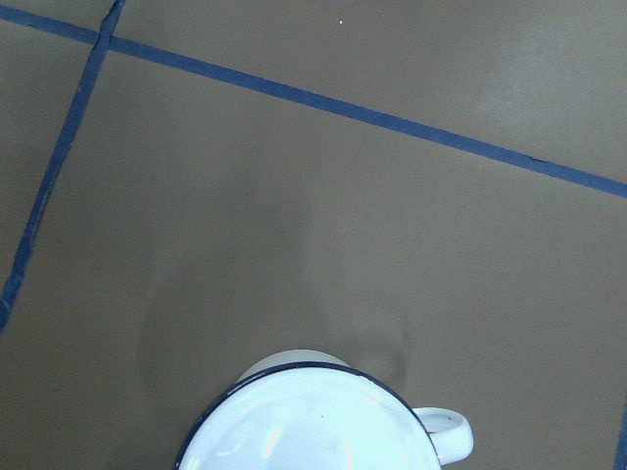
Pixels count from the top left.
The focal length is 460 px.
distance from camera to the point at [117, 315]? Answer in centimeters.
28.1 centimetres.

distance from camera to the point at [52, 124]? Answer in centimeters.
29.4 centimetres.

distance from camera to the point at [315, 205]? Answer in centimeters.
29.8 centimetres.

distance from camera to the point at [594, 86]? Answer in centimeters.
32.3 centimetres.

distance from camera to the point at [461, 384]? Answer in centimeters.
29.1 centimetres.

